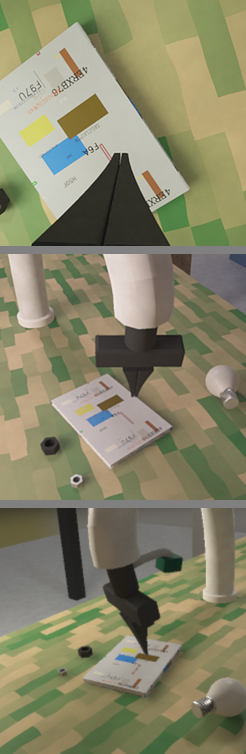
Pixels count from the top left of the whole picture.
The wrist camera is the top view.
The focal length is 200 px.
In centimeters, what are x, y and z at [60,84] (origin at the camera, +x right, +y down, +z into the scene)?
(-5.8, -3.6, 19.0)

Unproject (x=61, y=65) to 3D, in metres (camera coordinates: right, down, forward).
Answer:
(-0.056, -0.053, 0.188)

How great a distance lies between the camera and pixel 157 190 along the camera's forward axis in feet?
0.62

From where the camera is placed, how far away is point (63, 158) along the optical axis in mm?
196

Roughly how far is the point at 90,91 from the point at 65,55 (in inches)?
1.57

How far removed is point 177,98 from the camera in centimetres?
18.8

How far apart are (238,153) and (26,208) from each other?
0.724 feet

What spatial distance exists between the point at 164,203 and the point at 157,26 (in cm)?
16.4

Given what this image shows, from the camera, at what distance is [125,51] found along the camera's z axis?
190 mm

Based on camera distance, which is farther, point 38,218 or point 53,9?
point 38,218

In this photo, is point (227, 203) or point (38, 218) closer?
point (227, 203)

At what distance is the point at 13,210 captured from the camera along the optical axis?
21.8 centimetres

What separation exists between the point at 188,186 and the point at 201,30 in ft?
0.48

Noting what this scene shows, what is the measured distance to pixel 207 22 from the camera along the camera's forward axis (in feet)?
0.59

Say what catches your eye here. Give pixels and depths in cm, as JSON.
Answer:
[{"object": "book", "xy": [76, 124], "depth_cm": 19.2}]

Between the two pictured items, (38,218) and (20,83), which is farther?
(38,218)

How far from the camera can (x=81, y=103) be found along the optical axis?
189 mm

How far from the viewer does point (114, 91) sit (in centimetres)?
18.5
